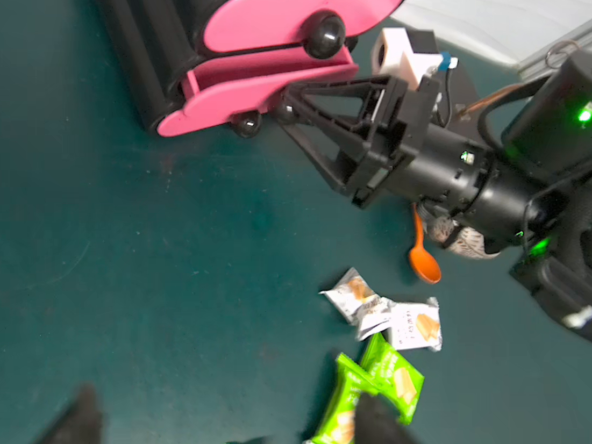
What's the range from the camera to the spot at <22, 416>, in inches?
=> 8.5
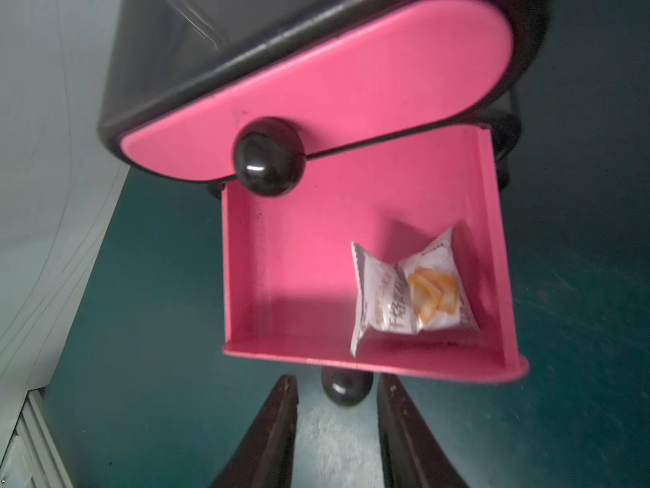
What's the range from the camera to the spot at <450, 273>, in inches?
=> 5.3
